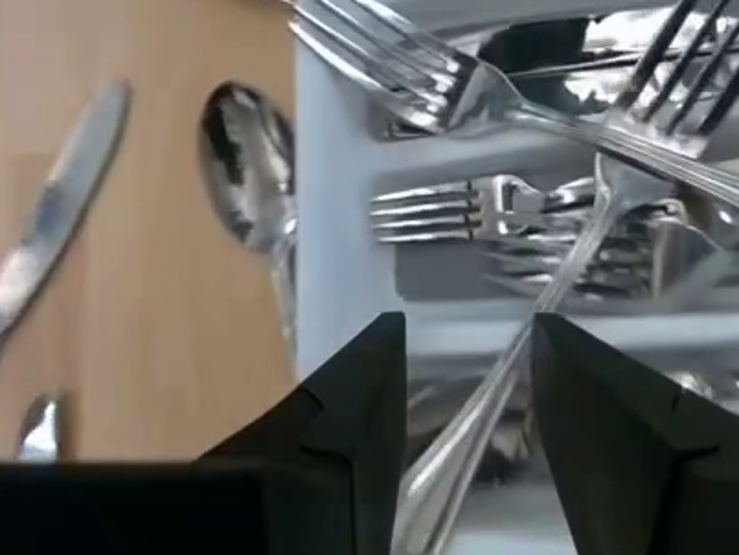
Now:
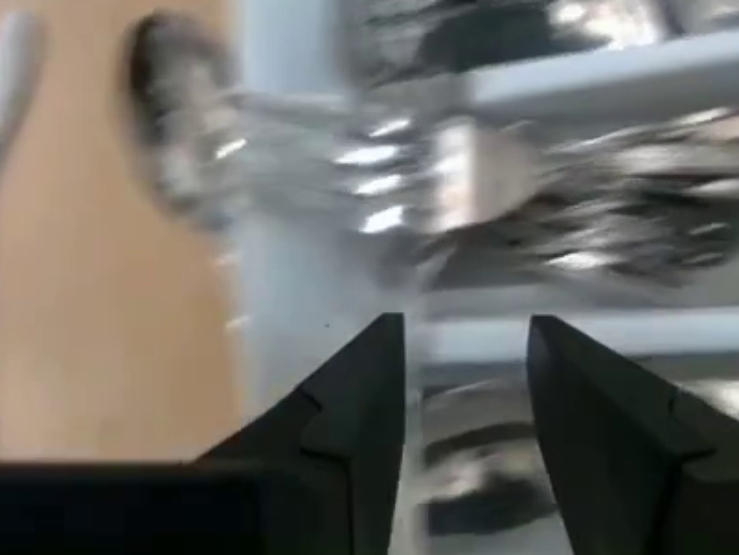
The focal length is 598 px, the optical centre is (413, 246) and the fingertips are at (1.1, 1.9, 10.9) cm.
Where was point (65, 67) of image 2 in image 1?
[151, 121]
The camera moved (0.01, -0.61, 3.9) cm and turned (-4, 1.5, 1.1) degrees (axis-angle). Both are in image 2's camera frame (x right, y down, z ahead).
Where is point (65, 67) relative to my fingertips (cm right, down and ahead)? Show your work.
In image 1: (151, 121)
Lens distortion: small
Corrected for the turn = (151, 121) rotated by (4, -1.5, -1.1) degrees = (125, 80)
Disparity in x = 125 - 65 = 60 px
Pixels from centre = 125 - 413 = -288 px
Depth = (focal length * move right - pixels from centre * move ahead) / disparity = (598 * 0.01 - (-288) * 3.9) / 60 = (5.98 - (-1123.2)) / 60 = 1129.18 / 60 = 18.8 cm
Right of the camera ≈ -11.1 cm
Down from the camera ≈ -5.7 cm
Offset = (right, down, depth) - fingertips = (-11.1, -5.7, 18.8) - (1.1, 1.9, 10.9) = (-12.2, -7.6, 7.9) cm
Between the fingers? no
